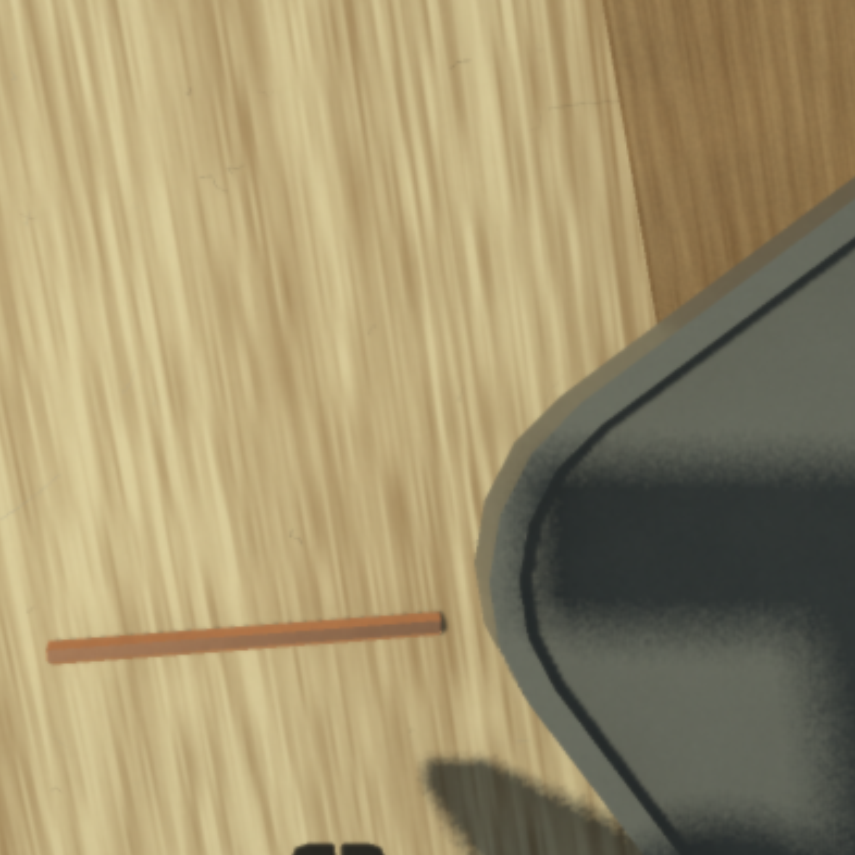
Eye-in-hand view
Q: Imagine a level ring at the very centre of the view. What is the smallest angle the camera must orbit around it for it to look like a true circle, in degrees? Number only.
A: 9
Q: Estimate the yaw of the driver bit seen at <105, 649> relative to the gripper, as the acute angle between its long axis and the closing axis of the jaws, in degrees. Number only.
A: 4
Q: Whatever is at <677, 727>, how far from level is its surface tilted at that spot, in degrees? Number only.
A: 0
